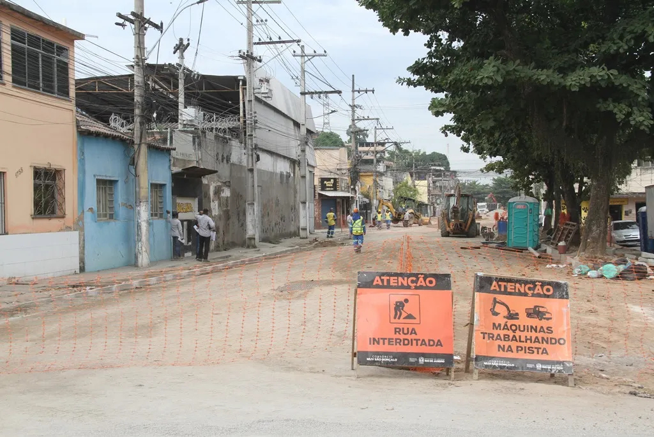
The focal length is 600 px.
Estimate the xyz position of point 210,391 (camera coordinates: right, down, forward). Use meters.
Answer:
(-1.24, 1.83, 6.40)

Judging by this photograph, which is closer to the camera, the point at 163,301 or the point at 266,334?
the point at 266,334

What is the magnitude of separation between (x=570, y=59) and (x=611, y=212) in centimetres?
3100

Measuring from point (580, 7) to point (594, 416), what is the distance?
15.5 m

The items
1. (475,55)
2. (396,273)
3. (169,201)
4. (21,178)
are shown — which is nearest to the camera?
(396,273)

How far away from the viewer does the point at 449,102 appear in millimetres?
17844

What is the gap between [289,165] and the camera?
127 ft

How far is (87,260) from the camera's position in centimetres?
1795

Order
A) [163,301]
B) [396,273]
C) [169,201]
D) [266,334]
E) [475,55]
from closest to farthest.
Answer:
[396,273] < [266,334] < [163,301] < [475,55] < [169,201]

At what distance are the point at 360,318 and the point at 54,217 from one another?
12.5 metres

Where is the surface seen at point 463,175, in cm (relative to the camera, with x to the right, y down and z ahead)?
(1575, -494, 6956)

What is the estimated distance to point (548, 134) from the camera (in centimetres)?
1850

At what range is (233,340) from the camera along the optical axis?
9.08 meters

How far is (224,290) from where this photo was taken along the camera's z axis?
45.3ft

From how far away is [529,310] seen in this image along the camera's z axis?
22.7 ft

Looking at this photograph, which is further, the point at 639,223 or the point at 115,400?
the point at 639,223

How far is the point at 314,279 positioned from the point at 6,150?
8401 millimetres

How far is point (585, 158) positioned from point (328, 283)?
393 inches

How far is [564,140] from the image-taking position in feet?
61.0

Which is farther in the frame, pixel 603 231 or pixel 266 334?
pixel 603 231

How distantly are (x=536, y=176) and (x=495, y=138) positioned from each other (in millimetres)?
10273

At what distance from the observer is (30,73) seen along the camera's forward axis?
16.2 m

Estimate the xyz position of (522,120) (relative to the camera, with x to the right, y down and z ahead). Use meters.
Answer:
(6.44, -3.23, 19.88)
